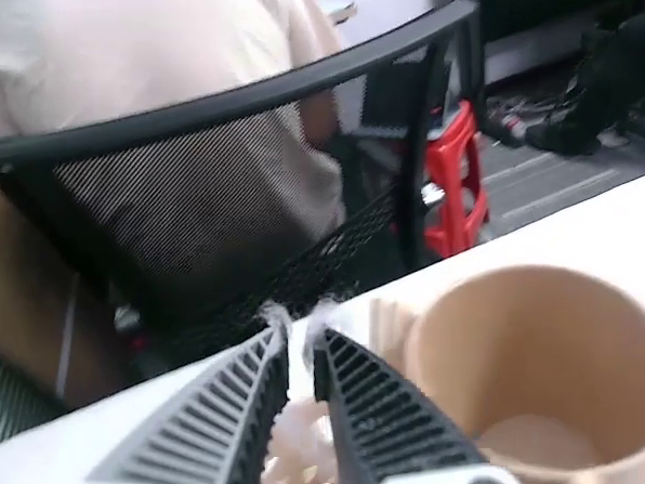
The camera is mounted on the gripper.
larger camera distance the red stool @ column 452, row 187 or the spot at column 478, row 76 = spot at column 478, row 76
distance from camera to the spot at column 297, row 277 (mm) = 639
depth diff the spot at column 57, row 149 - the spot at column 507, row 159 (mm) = -932
